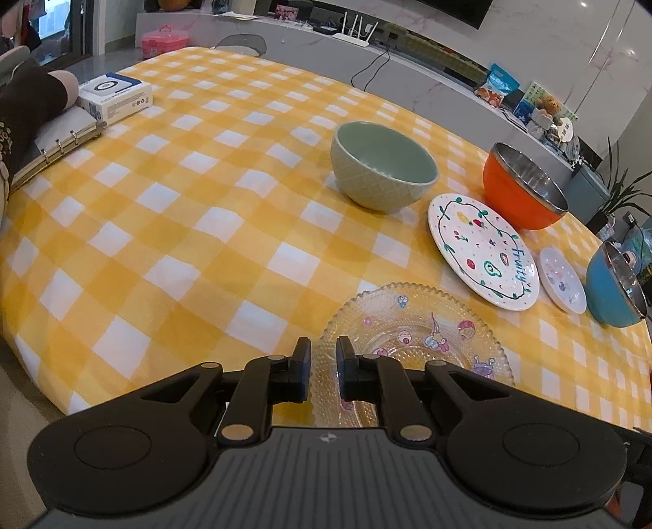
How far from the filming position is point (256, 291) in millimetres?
182

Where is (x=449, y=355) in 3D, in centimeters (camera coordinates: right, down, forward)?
(7.9, 5.4, 18.0)

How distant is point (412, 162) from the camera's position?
26.2cm

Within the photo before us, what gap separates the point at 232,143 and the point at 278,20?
1.703m

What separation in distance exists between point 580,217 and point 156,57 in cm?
186.9

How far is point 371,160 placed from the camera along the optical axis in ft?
0.892

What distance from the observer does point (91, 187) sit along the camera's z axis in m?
0.188

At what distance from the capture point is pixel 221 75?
1.215 ft

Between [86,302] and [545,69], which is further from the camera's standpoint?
[545,69]

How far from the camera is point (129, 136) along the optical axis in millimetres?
237

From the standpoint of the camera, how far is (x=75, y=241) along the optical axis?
15.8 cm

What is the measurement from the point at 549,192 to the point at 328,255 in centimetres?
32.2

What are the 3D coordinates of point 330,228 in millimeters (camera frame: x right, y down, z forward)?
(2, -33, 231)

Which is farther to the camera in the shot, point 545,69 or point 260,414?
point 545,69

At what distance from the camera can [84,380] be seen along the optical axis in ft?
0.380

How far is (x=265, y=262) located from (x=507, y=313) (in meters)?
0.209

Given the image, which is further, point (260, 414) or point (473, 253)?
point (473, 253)

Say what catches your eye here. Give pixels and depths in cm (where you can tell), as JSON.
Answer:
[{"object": "yellow checked tablecloth", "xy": [163, 228], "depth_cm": 18.8}, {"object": "clear glass plate", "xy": [412, 338]}, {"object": "green bowl", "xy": [383, 167]}]
